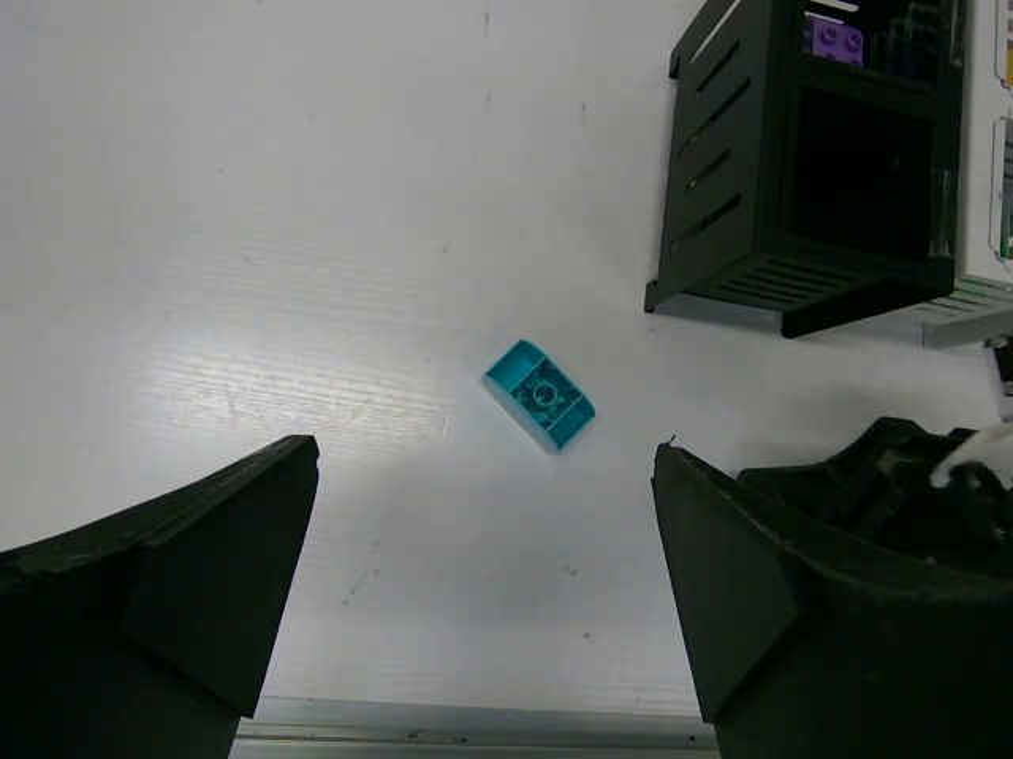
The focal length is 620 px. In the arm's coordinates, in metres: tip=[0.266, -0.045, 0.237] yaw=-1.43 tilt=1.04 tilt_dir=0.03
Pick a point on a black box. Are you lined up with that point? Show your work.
Black box: at (776, 157)
Going straight down, the gripper lands at: (426, 468)
Error right in the picture ≈ 0.149 m
Error up in the picture ≈ 0.144 m
Picture right, in the arm's axes = (cos(yaw), sin(yaw)) = (cos(-1.43), sin(-1.43)) = (0.140, -0.990)
Picture up, in the arm's axes = (-sin(yaw), cos(yaw)) = (0.990, 0.140)
Move = error right * picture right + error up * picture up = 0.149 * (0.140, -0.990) + 0.144 * (0.990, 0.140) = (0.163, -0.127) m
Goal = tip + move = (0.266, -0.045) + (0.163, -0.127) = (0.429, -0.172) m
Distance to move = sqrt(0.163^2 + (-0.127)^2) = 0.207 m
Lined up (within 0.02 m)? 0.207 >= 0.02, so no
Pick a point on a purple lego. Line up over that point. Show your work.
Purple lego: at (831, 40)
Going straight down, the gripper lands at: (426, 468)
Error right in the picture ≈ 0.216 m
Error up in the picture ≈ 0.243 m
Picture right, in the arm's axes = (cos(yaw), sin(yaw)) = (cos(-1.43), sin(-1.43)) = (0.140, -0.990)
Picture up, in the arm's axes = (-sin(yaw), cos(yaw)) = (0.990, 0.140)
Move = error right * picture right + error up * picture up = 0.216 * (0.140, -0.990) + 0.243 * (0.990, 0.140) = (0.271, -0.180) m
Goal = tip + move = (0.266, -0.045) + (0.271, -0.180) = (0.537, -0.225) m
Distance to move = sqrt(0.271^2 + (-0.180)^2) = 0.325 m
Lined up before the move (within 0.02 m)? 0.325 >= 0.02, so no
